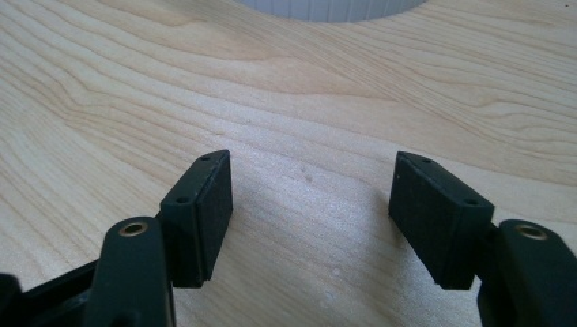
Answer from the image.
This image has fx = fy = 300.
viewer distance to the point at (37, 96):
0.133 m.
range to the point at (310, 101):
0.131 m.
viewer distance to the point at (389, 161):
0.117 m.
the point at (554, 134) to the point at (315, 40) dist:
0.114 m.
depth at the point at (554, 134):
0.124 m.
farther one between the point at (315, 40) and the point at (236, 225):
The point at (315, 40).
